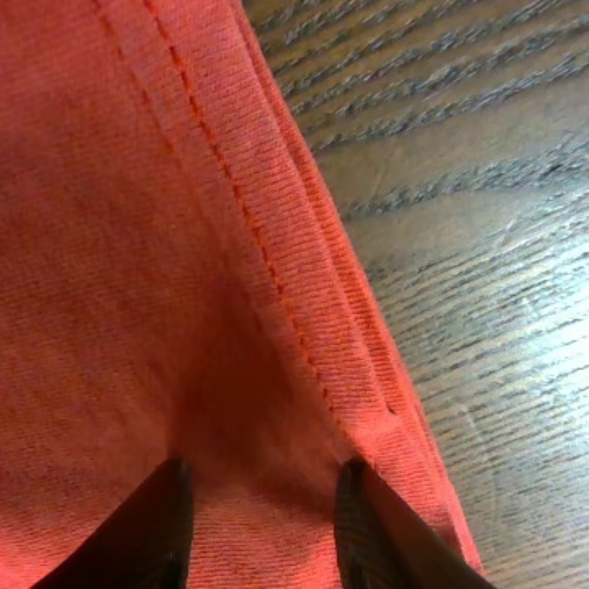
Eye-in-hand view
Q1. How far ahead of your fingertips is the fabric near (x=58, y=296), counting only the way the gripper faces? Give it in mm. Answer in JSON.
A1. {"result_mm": 8}

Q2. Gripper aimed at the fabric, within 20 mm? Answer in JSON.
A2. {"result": false}

